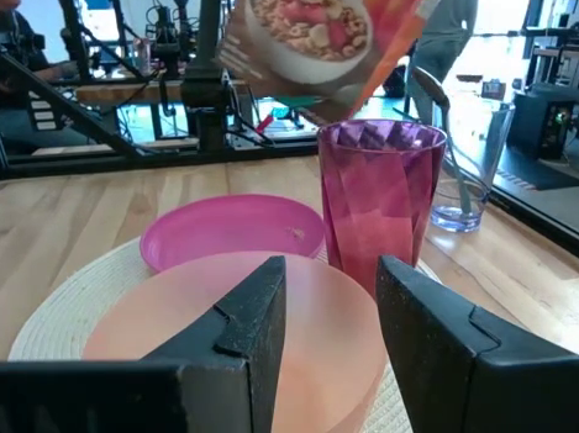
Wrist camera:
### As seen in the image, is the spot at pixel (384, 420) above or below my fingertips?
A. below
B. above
A.

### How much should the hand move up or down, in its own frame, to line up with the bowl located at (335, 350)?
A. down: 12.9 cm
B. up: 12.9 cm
A.

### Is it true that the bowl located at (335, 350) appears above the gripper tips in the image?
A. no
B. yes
A.

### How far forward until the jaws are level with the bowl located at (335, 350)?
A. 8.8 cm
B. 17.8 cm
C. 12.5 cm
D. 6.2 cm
C.

